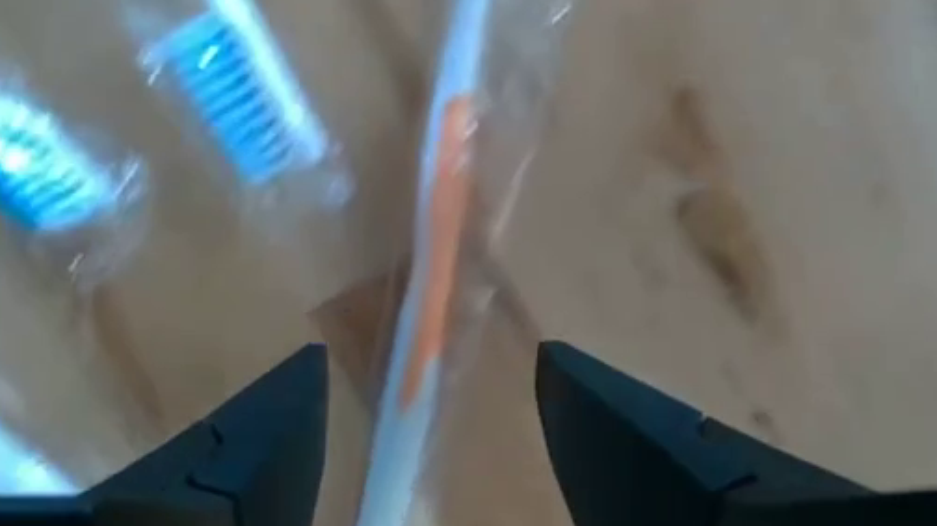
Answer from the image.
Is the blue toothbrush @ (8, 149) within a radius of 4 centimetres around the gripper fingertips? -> nope
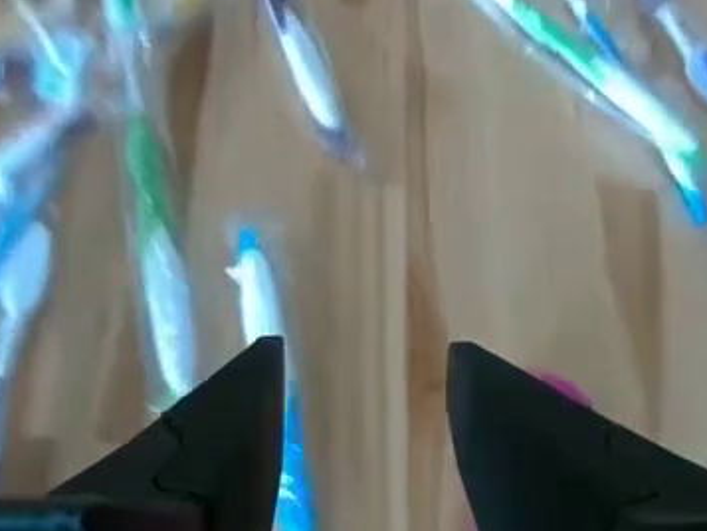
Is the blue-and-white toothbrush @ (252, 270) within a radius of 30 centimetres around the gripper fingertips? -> yep
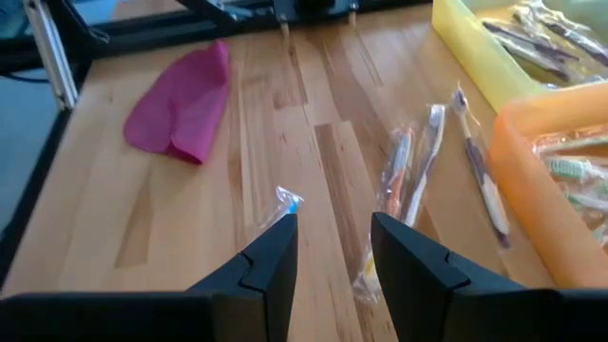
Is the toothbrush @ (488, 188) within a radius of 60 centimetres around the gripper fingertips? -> yep
